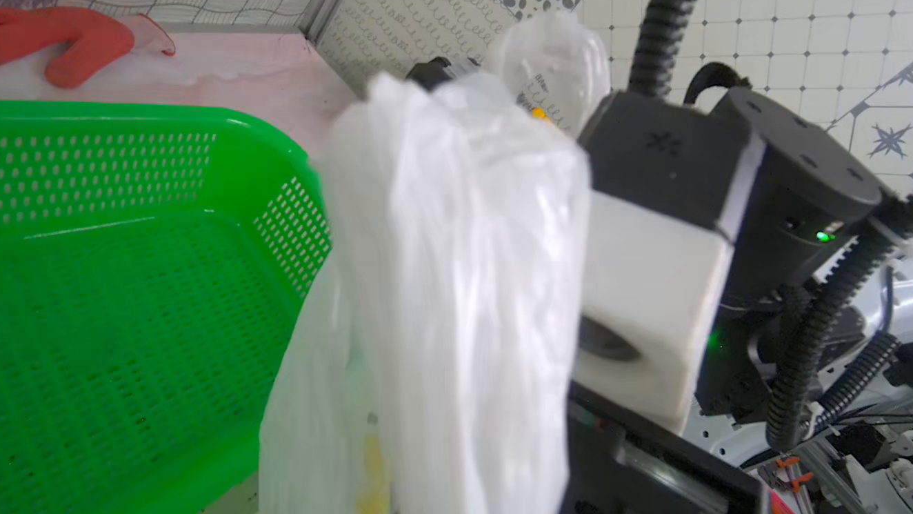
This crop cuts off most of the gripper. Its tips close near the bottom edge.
Relative to the camera, the green perforated basket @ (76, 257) sits at a depth of 35.3 cm.
Aligning the TCP with the green perforated basket requires a shift to the left.
